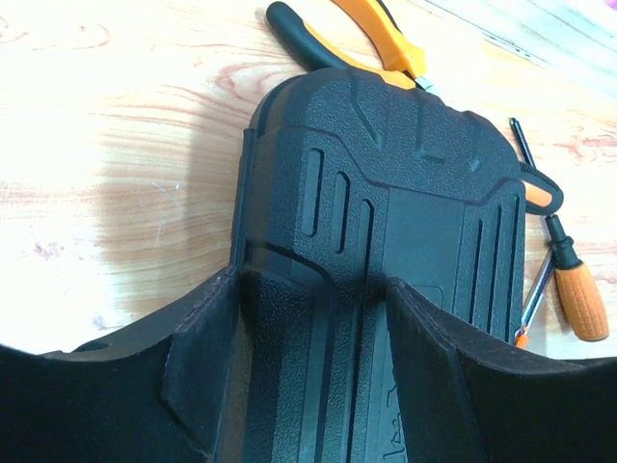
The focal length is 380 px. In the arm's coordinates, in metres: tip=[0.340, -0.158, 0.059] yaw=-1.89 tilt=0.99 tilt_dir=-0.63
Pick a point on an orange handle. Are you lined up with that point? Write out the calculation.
Orange handle: at (579, 294)
Going straight down, the gripper lands at: (312, 281)
Error right in the picture ~ 0.244 m
Error up in the picture ~ -0.015 m
Picture right, in the arm's axes = (cos(yaw), sin(yaw)) = (cos(-1.89), sin(-1.89)) = (-0.314, -0.949)
Picture up, in the arm's axes = (-sin(yaw), cos(yaw)) = (0.949, -0.314)
Move = error right * picture right + error up * picture up = 0.244 * (-0.314, -0.949) + (-0.015) * (0.949, -0.314) = (-0.091, -0.227) m
Target = tip + move = (0.340, -0.158) + (-0.091, -0.227) = (0.249, -0.385) m
Length of the move = sqrt((-0.091)**2 + (-0.227)**2) = 0.245 m
Lined up (within 0.02 m)? 0.245 >= 0.02, so no
